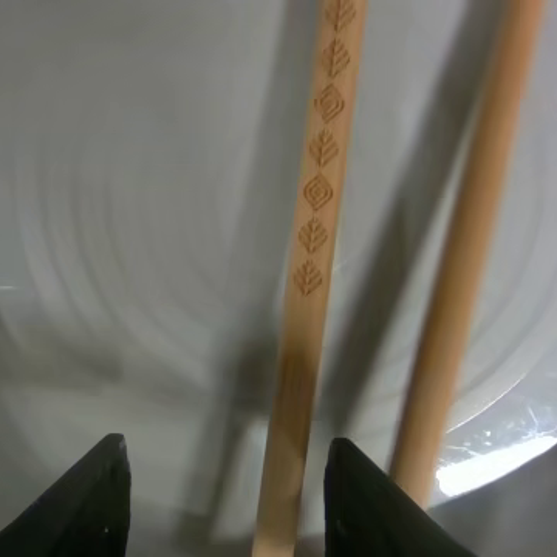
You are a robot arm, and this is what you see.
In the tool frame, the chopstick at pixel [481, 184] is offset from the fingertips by 1.9 in right, 1.9 in up and 0.8 in forward.
